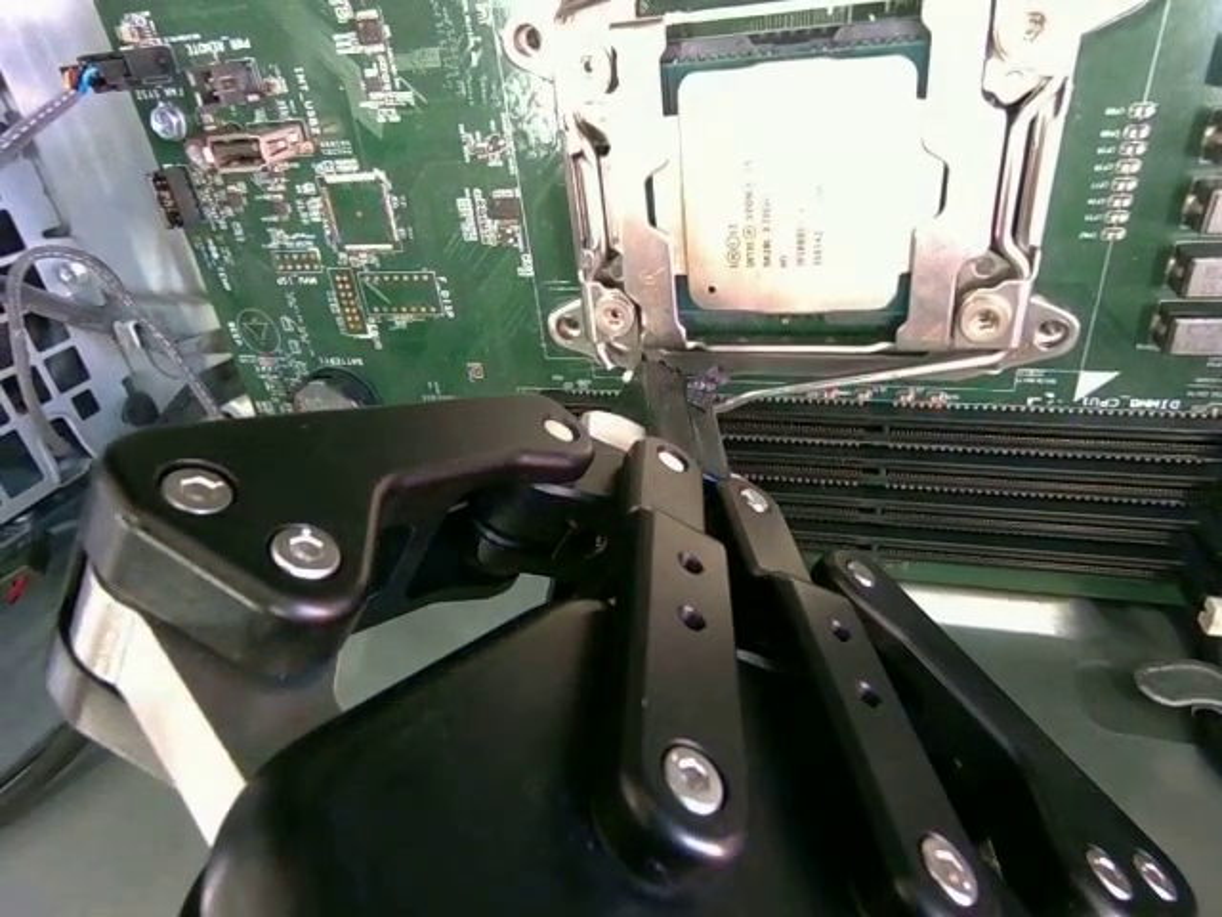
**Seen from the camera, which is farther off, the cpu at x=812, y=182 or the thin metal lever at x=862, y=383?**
the thin metal lever

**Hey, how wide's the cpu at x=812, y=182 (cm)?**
3.8 cm

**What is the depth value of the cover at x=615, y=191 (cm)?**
14.0 cm

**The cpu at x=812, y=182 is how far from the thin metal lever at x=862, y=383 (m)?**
0.042 m

